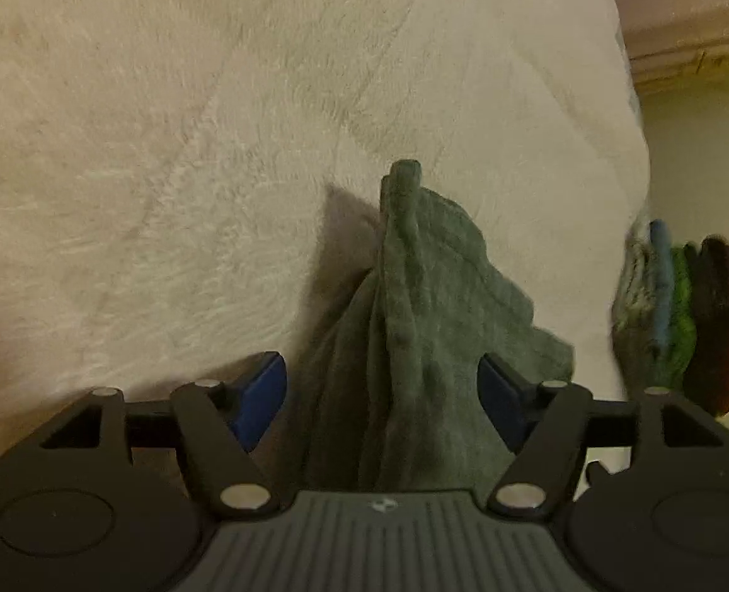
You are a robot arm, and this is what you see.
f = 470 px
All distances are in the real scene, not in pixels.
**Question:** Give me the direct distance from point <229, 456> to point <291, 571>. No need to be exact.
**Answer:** Looks like 3 centimeters.

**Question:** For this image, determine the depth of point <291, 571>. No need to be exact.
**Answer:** Roughly 5 centimeters from the viewpoint.

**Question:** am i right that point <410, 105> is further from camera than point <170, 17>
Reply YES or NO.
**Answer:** YES.

